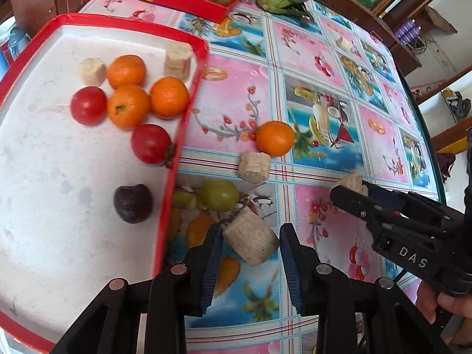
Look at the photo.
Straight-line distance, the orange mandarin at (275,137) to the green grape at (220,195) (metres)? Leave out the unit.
0.070
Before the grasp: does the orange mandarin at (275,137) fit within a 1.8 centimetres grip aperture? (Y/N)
N.
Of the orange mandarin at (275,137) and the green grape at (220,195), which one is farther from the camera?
orange mandarin
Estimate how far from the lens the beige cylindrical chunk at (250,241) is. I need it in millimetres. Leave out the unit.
111
